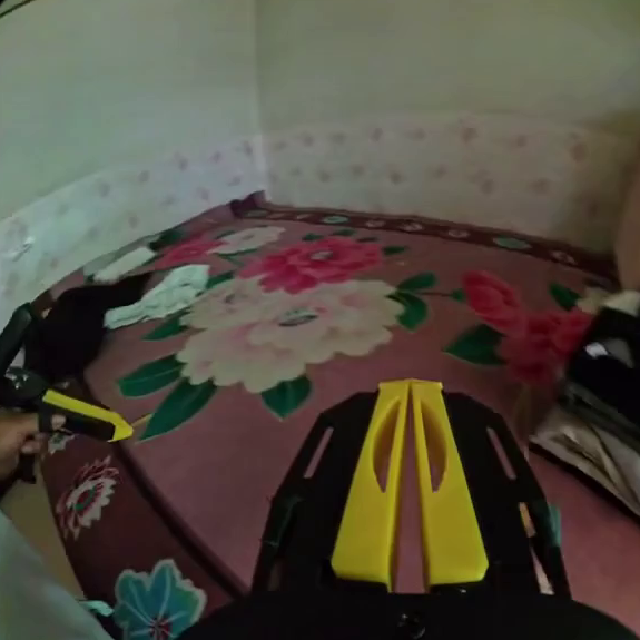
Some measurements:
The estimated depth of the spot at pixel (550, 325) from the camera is 70 cm.
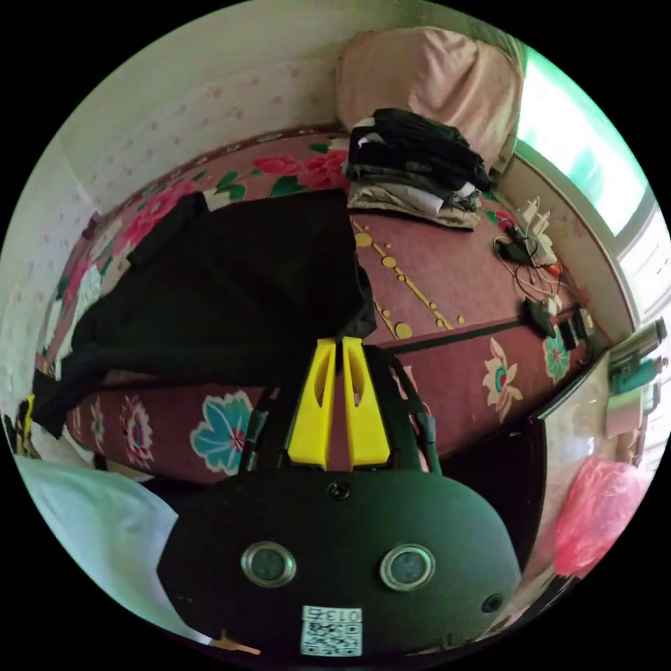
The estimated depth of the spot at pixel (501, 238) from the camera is 48 cm.
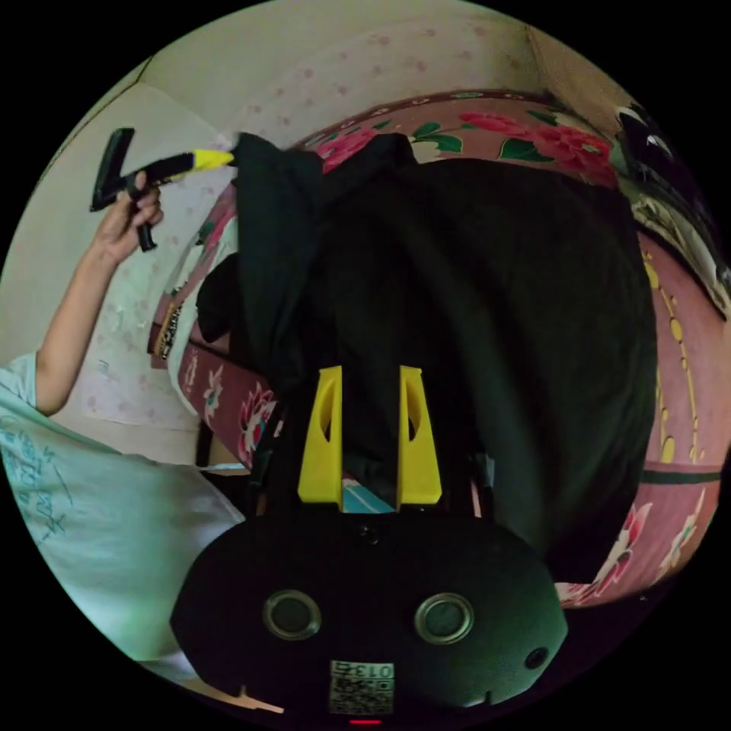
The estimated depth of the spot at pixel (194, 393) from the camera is 54 cm.
